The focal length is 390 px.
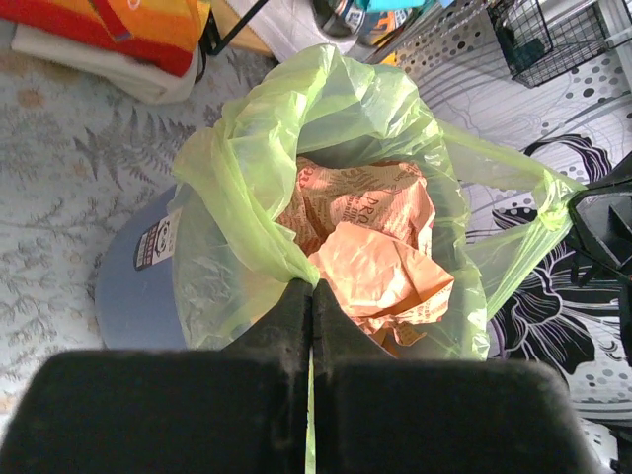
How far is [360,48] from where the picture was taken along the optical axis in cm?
61.8

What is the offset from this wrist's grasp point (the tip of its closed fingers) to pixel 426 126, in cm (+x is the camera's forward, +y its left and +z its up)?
(7.6, -6.7, 8.4)

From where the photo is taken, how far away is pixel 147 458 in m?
0.029

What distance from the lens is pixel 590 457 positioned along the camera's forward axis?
1.18 inches

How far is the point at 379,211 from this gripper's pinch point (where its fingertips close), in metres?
0.058

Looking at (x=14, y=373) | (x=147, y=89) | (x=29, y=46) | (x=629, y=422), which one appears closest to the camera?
(x=14, y=373)

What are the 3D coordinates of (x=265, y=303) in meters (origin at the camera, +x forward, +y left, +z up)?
(0.139, 0.018, -0.022)

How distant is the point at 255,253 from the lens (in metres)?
0.137

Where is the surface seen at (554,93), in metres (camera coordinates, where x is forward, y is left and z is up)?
(0.704, -0.445, 0.280)

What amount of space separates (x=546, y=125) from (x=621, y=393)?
0.524 m

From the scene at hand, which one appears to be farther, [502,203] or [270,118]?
[502,203]

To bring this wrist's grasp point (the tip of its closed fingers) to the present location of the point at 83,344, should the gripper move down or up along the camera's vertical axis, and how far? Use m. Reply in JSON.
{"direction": "down", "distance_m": 0.081}

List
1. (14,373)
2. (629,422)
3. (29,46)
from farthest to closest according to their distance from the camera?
(629,422)
(29,46)
(14,373)

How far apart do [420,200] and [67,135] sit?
387 millimetres

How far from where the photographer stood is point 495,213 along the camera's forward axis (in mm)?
811

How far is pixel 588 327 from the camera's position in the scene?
2.388ft

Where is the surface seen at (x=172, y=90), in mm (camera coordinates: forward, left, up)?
(459, 173, 185)

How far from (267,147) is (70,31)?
0.375 m

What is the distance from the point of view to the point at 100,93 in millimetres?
435

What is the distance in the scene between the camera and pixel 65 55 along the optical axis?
0.391 metres

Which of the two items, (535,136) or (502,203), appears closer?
(535,136)

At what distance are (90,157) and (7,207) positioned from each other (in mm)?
96

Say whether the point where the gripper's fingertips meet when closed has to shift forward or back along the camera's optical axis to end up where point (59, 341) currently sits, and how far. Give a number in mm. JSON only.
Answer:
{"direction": "forward", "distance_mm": 202}

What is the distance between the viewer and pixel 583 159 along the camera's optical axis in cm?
69.2

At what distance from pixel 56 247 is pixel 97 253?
3.6 centimetres

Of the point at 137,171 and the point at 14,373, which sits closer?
the point at 14,373

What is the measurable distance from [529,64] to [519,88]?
4.94 inches
